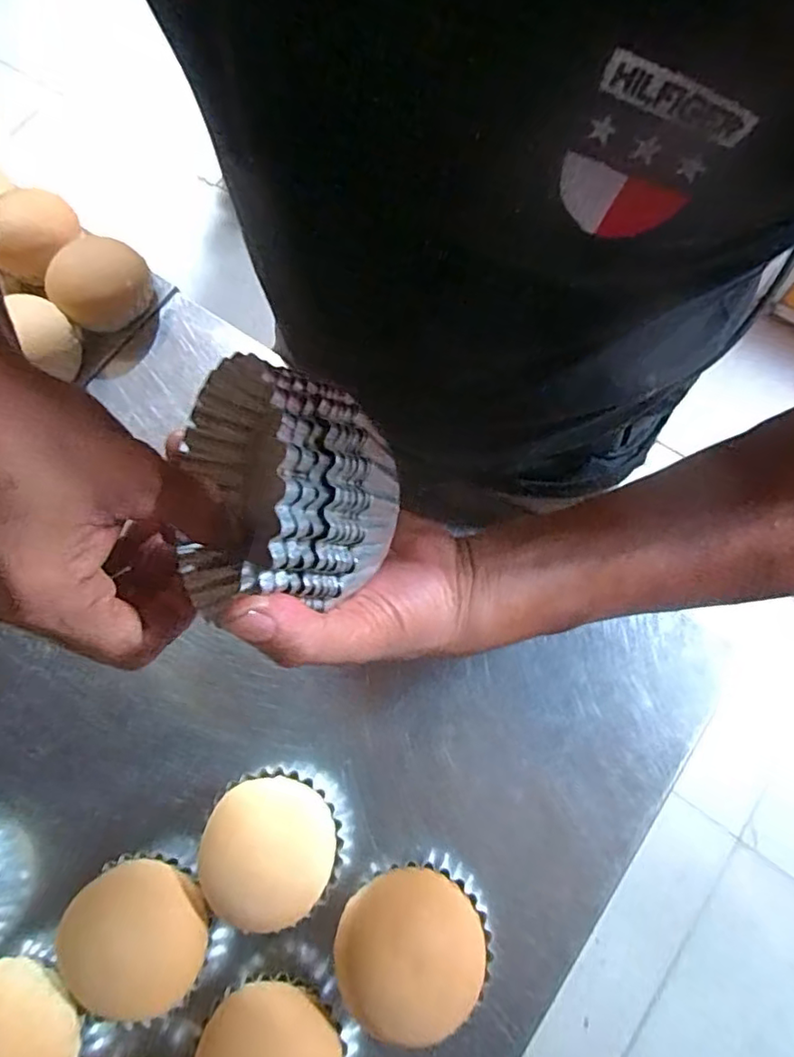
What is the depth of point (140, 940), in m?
0.383
